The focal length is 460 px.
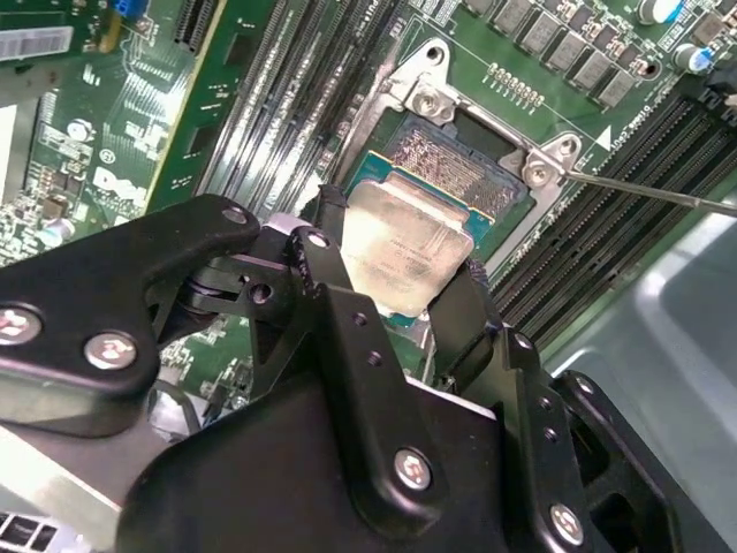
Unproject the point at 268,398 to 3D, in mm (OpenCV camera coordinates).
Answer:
(-15, 19, 71)

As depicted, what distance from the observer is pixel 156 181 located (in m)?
0.13

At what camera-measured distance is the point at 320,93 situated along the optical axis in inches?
5.88

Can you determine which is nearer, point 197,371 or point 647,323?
point 647,323

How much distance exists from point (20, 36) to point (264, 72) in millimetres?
64

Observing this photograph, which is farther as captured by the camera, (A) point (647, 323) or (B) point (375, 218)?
(A) point (647, 323)

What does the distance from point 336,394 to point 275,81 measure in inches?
4.46

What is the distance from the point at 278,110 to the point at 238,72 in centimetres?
1.7

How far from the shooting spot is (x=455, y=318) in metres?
0.14

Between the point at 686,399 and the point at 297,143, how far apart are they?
15.6cm

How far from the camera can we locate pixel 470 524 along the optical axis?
0.07 meters

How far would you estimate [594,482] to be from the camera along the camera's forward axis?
95mm

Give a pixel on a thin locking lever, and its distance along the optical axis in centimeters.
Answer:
[645, 191], 12.5 centimeters

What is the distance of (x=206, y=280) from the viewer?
0.320 feet

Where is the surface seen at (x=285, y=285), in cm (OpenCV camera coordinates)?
(-1.9, 0.2, 10.5)

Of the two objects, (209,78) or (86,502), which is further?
(209,78)

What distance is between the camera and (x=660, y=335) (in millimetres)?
168

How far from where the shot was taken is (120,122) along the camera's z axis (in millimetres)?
158
